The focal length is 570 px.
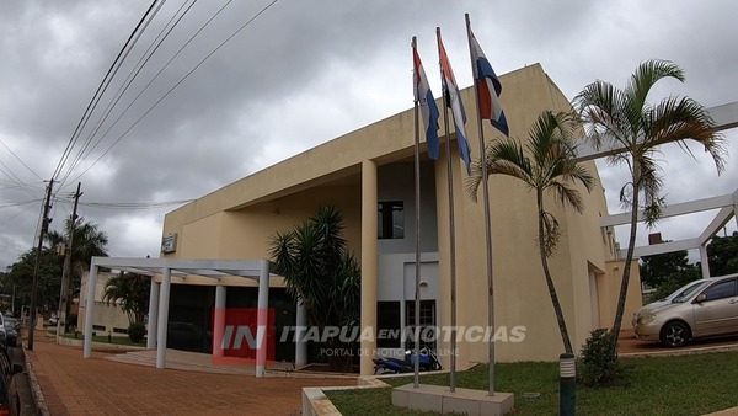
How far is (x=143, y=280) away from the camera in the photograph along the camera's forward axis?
30.0m

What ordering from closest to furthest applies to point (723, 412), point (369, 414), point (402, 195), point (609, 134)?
1. point (723, 412)
2. point (369, 414)
3. point (609, 134)
4. point (402, 195)

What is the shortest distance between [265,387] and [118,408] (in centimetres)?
401

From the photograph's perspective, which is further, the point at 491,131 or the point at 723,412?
the point at 491,131

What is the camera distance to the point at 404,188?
703 inches

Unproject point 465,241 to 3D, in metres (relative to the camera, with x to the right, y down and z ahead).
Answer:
(2.26, 0.79, 13.26)

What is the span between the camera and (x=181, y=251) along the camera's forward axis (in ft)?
80.6

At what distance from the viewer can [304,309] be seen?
17.7 metres

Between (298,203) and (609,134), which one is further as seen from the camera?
(298,203)

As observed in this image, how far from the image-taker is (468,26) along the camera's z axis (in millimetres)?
7891

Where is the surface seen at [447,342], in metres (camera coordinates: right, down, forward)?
(1.96, 3.38, 14.23)

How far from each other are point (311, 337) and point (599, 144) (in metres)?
12.1

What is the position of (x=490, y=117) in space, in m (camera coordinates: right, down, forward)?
(1.70, -1.27, 7.97)

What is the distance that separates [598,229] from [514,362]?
314 inches

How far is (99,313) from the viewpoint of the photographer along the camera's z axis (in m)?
41.8

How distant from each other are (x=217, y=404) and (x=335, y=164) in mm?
7922

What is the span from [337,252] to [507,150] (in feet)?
27.8

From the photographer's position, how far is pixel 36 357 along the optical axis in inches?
774

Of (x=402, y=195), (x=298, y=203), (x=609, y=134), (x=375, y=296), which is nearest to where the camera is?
(x=609, y=134)

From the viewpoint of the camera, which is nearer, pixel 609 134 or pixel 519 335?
pixel 609 134

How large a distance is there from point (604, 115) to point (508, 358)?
5.61m

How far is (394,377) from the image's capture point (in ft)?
34.5

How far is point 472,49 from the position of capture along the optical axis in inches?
309
